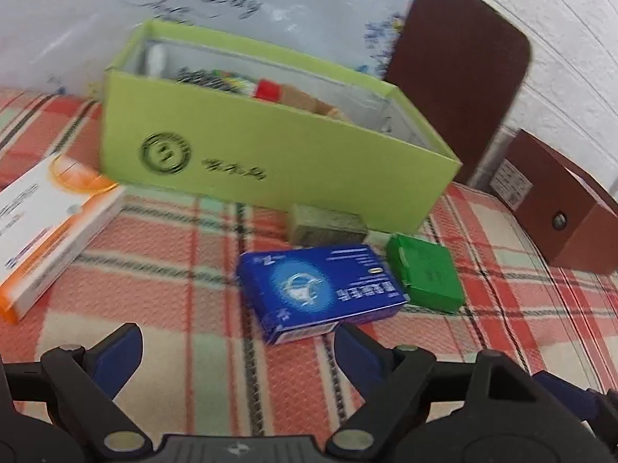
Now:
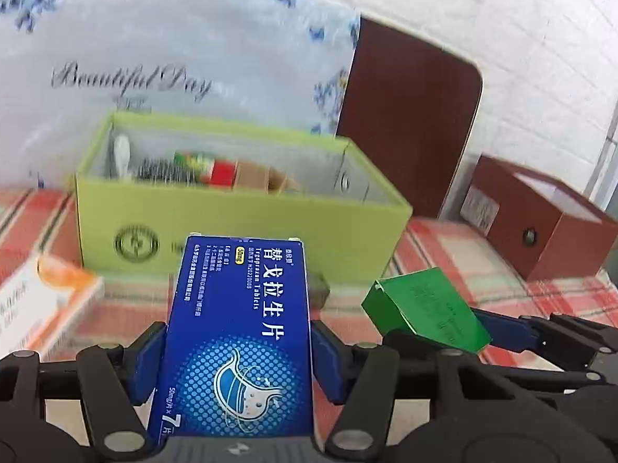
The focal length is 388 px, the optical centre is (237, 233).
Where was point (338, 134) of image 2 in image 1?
[384, 79]
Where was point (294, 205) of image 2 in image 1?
[342, 134]
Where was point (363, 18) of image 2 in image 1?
out of view
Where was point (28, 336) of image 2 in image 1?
[32, 243]
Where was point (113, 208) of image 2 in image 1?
[146, 110]
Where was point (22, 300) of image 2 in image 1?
[30, 203]
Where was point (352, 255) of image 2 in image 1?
[393, 200]
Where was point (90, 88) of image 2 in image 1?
out of view
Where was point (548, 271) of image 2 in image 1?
[571, 260]
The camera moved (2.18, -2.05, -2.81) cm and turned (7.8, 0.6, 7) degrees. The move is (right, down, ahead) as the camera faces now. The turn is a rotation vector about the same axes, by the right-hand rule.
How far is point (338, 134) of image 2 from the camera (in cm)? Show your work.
In image 1: (384, 79)
Lens distortion: too large to triangulate
Estimated depth ~ 44.2 cm
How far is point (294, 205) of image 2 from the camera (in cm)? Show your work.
In image 1: (342, 134)
Lens distortion: too large to triangulate
Estimated depth ~ 29.2 cm
